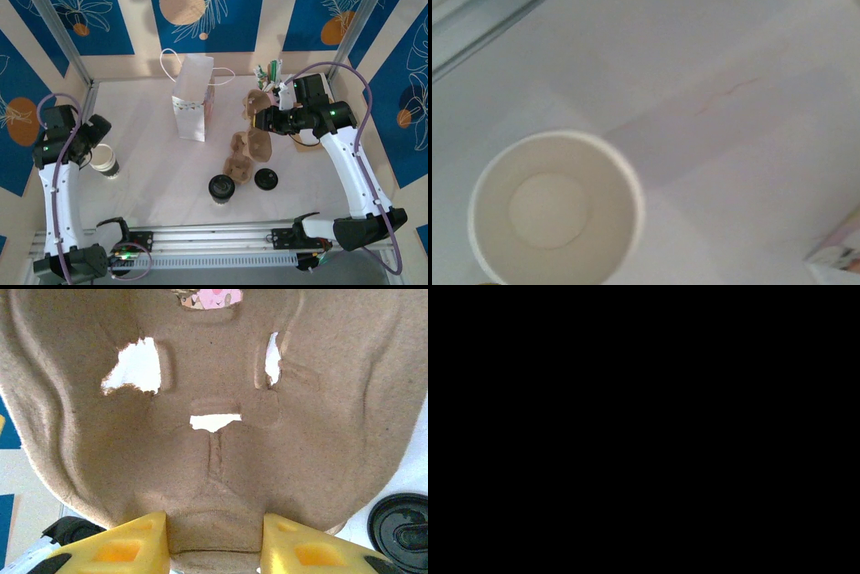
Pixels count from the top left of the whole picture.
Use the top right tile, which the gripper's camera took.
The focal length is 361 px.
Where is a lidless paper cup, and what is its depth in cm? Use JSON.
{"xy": [555, 214], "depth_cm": 31.8}
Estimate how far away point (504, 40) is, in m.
0.313
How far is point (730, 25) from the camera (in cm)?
41.1
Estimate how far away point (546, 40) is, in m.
0.328
